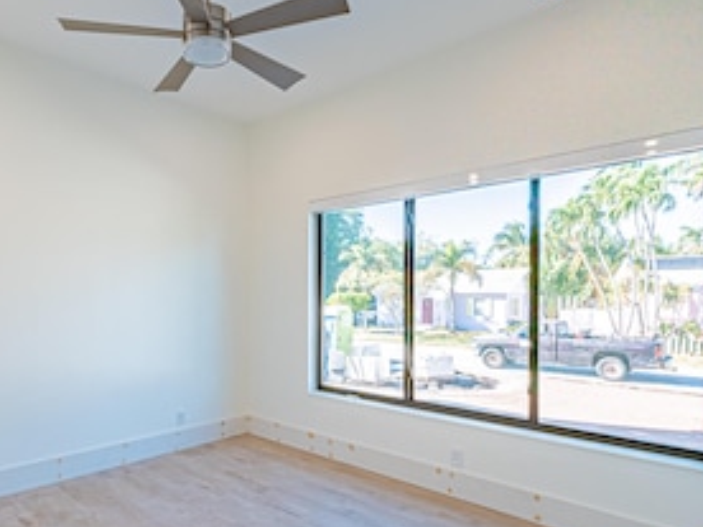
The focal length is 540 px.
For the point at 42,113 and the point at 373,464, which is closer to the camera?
the point at 42,113

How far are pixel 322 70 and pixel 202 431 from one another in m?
3.23

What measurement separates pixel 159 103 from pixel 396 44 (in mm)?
1989

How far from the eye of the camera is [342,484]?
3888mm

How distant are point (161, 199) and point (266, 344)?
1.67 m

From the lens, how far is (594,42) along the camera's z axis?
11.4 feet

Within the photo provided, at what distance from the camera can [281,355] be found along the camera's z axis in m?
4.90

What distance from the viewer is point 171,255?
4.51 m

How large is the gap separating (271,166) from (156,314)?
1.78m

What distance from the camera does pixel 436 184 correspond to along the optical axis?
4.06 metres

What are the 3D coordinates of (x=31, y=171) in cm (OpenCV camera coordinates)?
(-235, -66, 349)

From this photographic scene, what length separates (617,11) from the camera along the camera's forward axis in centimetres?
341

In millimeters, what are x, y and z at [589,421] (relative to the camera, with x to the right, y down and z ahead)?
(1308, 956, 3512)

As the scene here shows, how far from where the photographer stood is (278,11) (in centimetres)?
230

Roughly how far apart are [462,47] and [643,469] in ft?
9.17

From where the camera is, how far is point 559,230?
3692mm

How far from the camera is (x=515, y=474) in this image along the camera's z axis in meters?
3.58

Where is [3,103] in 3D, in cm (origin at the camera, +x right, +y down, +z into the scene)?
(-245, -111, 334)

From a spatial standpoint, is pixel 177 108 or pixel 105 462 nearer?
pixel 105 462

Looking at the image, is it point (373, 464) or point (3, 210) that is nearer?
point (3, 210)

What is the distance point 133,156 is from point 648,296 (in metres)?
3.67
